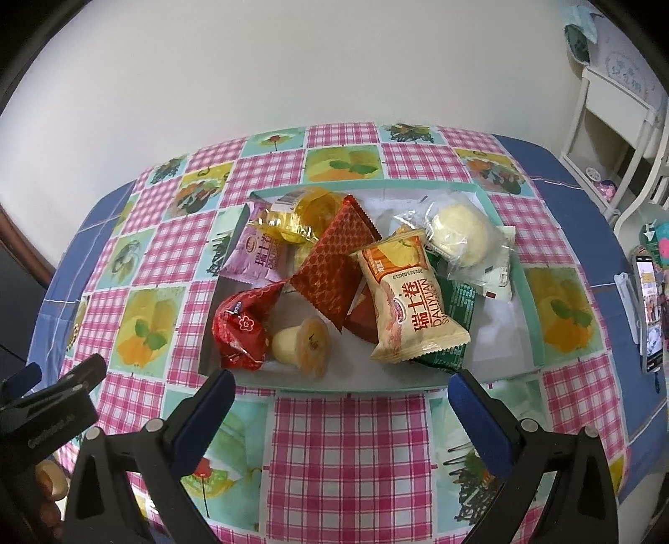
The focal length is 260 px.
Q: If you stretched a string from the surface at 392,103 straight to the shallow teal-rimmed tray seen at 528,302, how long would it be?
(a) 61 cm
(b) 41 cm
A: b
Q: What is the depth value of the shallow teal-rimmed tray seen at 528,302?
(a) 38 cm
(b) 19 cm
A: b
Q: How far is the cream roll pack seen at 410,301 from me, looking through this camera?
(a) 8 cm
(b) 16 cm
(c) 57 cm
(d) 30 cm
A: b
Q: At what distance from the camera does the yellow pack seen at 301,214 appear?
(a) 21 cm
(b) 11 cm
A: a
